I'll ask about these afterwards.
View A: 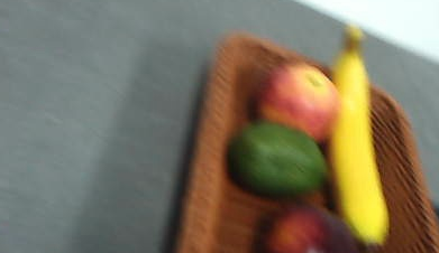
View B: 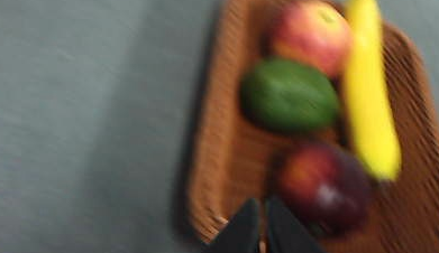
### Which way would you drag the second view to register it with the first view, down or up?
down

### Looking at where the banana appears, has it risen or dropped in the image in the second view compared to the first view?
risen

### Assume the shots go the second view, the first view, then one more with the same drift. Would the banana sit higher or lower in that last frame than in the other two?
lower

